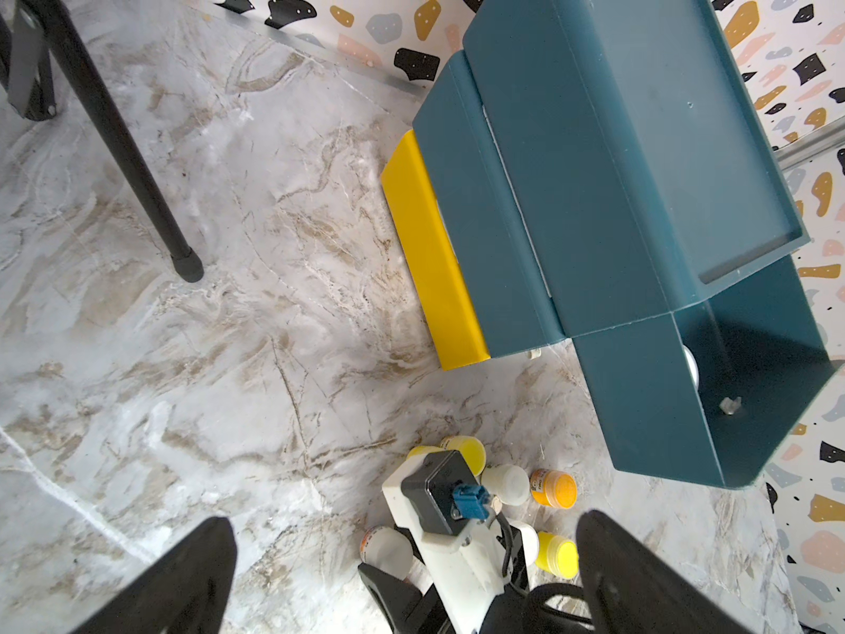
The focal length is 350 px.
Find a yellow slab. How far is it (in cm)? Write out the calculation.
Location: (447, 305)
Endpoints: (394, 151), (467, 364)
Size in the image = √((467 - 394)² + (364 - 151)²) = 225 px
True size ≈ 19.8 cm
Distance = focal length × true size / size in the image = 350 × 19.8 / 225 = 30.8 cm
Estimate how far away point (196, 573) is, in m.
0.077
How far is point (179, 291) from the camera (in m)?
0.278
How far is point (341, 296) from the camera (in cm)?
33.4
